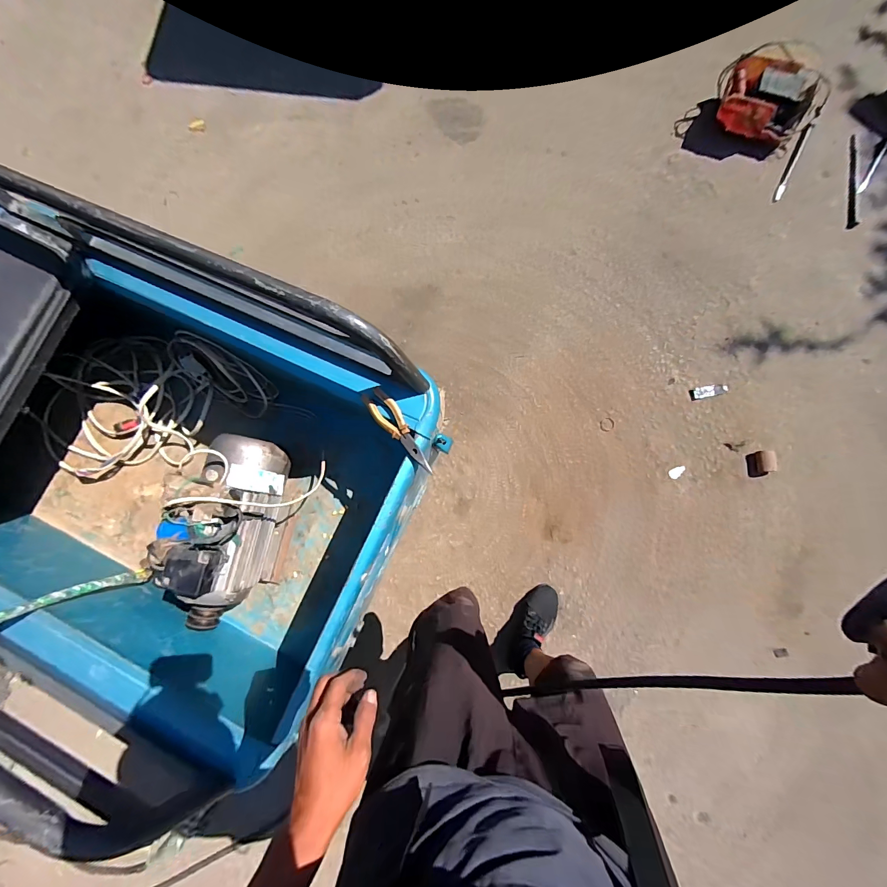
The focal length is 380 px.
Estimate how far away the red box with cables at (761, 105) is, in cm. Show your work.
Edge pixels: (718, 84), (811, 111)
Physical size parallel to the image plane ≈ 28.8 cm
Size in the image = √((811 - 718)² + (111 - 84)²) = 97 px
Depth = focal length · physical size / size in the image = 380 · 28.8 / 97 = 112.8 cm
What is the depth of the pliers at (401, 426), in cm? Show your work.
Edge pixels: (373, 389), (430, 475)
Physical size parallel to the image plane ≈ 18.9 cm
Size in the image = √((430 - 373)² + (475 - 389)²) = 103 px
Depth = focal length · physical size / size in the image = 380 · 18.9 / 103 = 69.7 cm
